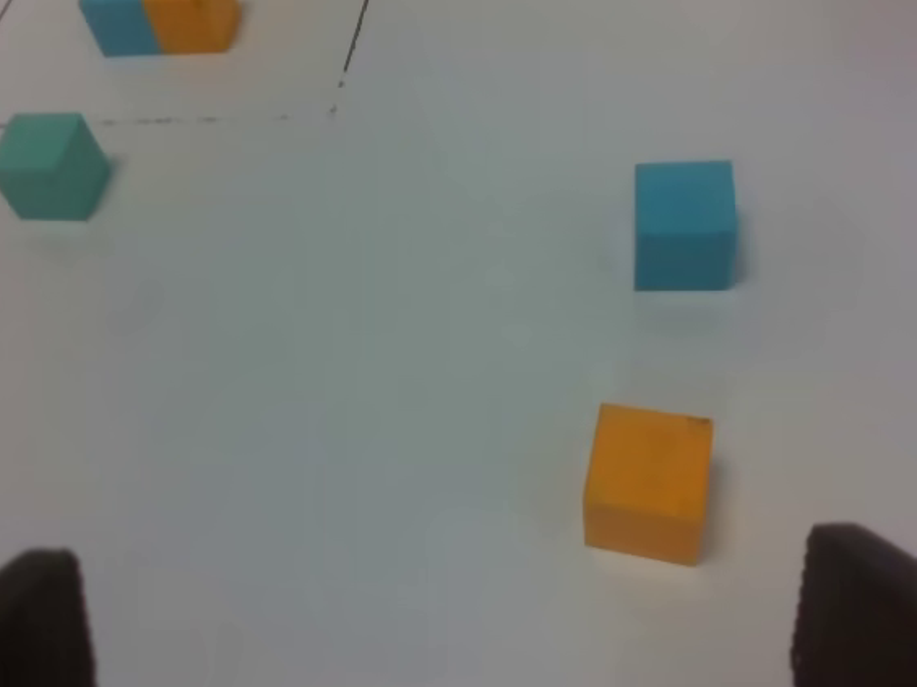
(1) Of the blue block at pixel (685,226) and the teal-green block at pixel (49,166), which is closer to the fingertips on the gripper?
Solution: The blue block.
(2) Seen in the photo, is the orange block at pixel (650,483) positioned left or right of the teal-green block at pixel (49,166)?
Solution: Right.
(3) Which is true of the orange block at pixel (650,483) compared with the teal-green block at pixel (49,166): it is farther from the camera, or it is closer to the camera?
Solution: Closer.
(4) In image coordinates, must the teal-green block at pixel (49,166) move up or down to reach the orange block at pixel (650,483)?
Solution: Down.
